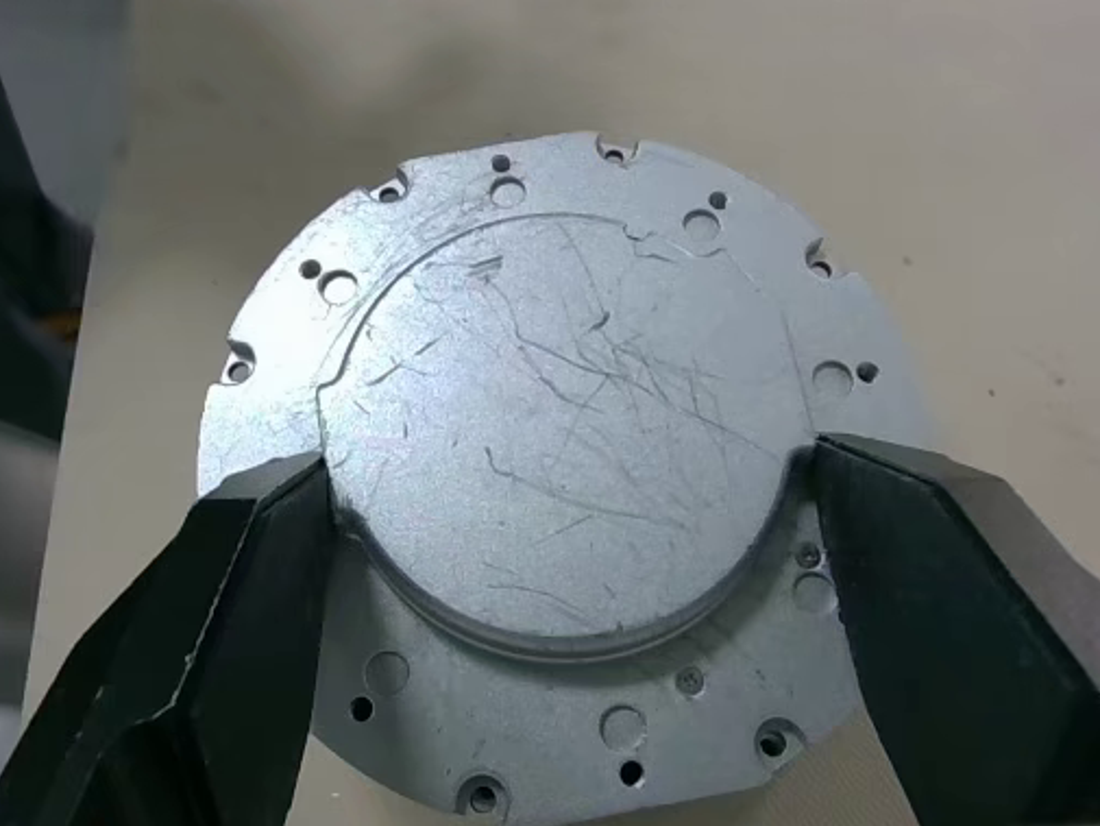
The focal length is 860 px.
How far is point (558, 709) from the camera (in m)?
0.092
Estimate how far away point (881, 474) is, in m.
0.084
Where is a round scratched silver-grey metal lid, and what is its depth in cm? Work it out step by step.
Pixel: (563, 354)
Edges: (461, 811), (639, 146)
Span in pixels = sqrt((639 - 461)^2 + (811 - 146)^2) = 688 px
Actual span: about 8.4 cm
Depth = focal length * actual span / span in pixels = 860 * 8.4 / 688 = 10.5 cm
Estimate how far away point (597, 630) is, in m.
0.091
